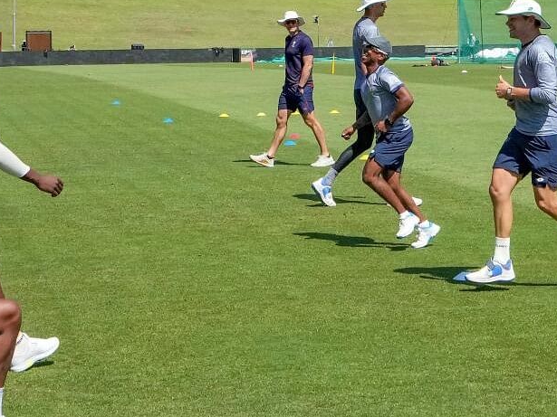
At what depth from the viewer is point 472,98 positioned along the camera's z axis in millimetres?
28767

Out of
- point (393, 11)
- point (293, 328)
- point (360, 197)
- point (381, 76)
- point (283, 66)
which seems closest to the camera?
point (293, 328)

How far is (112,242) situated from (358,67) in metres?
3.26

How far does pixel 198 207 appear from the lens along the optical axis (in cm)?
1362

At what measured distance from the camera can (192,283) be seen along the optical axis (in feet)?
32.3

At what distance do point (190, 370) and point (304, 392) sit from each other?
81 centimetres

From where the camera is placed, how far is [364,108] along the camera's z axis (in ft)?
42.2

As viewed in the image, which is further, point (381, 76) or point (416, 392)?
point (381, 76)

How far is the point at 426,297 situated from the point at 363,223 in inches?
135

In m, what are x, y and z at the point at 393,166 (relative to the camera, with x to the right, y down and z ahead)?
(1.06, -0.39, 11.51)

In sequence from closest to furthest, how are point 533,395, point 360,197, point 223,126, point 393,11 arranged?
point 533,395 → point 360,197 → point 223,126 → point 393,11

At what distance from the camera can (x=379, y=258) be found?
10941 millimetres

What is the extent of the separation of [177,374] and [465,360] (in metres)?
1.76

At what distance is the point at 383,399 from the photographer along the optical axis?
6.71 meters

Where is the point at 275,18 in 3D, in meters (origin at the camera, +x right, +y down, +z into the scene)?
(-0.18, -11.78, 76.46)

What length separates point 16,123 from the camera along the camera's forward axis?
23172mm

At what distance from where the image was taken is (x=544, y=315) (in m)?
8.72

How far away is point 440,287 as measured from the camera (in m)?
9.71

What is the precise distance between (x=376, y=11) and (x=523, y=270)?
3626mm

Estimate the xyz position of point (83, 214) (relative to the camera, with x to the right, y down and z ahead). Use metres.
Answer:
(-2.12, 0.07, 13.29)

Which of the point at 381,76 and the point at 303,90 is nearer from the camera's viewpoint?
the point at 381,76

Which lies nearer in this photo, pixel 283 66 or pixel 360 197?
pixel 360 197

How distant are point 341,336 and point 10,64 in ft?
145
